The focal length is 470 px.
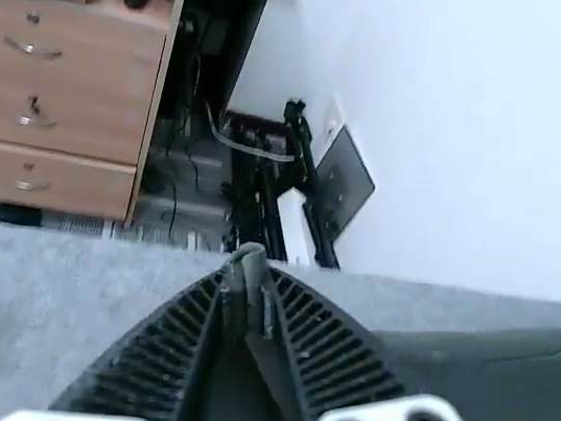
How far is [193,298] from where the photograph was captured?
11.1 cm

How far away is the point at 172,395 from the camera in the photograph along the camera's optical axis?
0.277 feet

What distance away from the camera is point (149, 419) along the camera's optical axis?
7.9 cm

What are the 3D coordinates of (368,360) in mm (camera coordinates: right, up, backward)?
(17, -28, -92)

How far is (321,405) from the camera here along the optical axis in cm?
8.3

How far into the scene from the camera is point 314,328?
0.330 ft

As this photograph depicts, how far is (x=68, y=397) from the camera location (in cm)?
8.1

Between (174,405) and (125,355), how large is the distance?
0.62 inches

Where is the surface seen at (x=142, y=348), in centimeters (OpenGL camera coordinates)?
(-2.7, -2.7, -9.3)

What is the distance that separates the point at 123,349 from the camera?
93 mm

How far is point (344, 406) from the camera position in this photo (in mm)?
83

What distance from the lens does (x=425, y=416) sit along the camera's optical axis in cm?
7.7

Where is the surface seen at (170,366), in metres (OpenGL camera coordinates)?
(-0.021, -0.029, -0.091)
